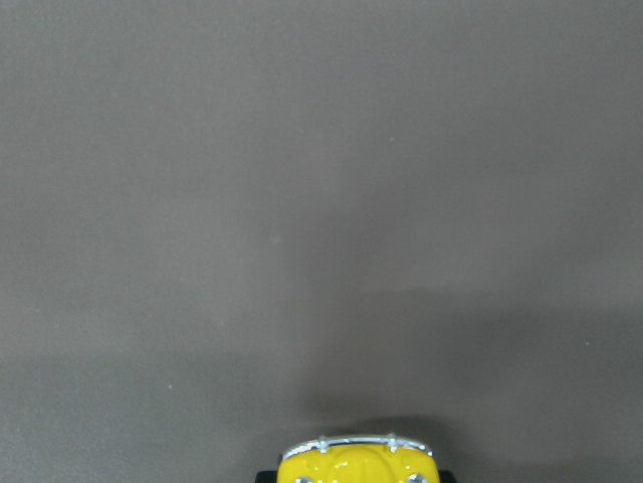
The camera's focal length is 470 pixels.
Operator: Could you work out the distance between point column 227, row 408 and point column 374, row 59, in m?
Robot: 0.128
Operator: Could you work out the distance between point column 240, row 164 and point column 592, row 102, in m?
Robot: 0.117
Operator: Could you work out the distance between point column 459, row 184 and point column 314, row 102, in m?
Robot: 0.055
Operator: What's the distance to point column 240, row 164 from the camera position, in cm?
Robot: 14.8
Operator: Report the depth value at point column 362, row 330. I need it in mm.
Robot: 164
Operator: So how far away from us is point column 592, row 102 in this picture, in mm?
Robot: 153
